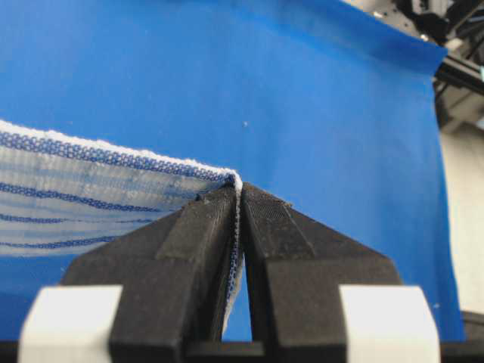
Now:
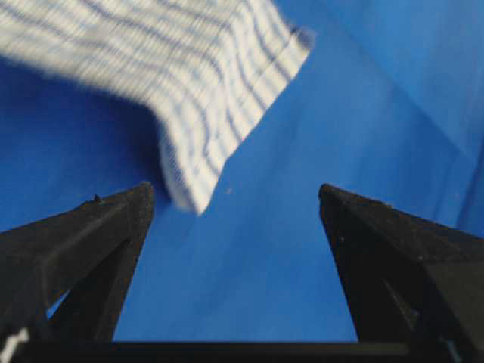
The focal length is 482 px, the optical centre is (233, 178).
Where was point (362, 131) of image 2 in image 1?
out of view
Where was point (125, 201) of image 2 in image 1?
on the gripper
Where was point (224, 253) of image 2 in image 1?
out of view
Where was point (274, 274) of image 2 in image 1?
out of view
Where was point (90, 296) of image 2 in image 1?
on the gripper
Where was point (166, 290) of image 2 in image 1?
out of view
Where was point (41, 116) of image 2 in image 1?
out of view
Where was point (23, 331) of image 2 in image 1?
on the gripper
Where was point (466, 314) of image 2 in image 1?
on the gripper
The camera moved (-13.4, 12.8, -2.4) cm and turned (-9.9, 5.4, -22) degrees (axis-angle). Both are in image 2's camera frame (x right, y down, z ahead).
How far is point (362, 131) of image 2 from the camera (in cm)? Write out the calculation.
Same point in image 1: out of view, so can't triangulate
Depth ≈ 31.8 cm
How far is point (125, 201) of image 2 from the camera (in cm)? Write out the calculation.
Same point in image 1: it moves with the camera, so can't triangulate
Depth ≈ 13.7 cm
